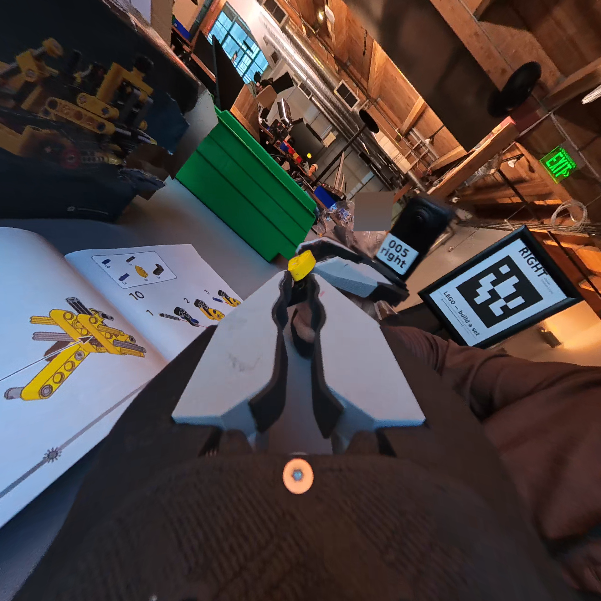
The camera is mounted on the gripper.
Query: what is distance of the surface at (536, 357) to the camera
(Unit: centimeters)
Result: Close to 421 centimeters.
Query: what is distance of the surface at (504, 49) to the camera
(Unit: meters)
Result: It's about 2.80 meters away.
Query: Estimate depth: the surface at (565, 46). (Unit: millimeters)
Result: Depth: 2562 millimeters.
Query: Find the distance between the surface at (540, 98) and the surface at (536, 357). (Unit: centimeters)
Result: 373 centimeters
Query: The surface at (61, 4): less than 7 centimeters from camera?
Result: No.
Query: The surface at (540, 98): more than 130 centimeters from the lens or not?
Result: Yes.
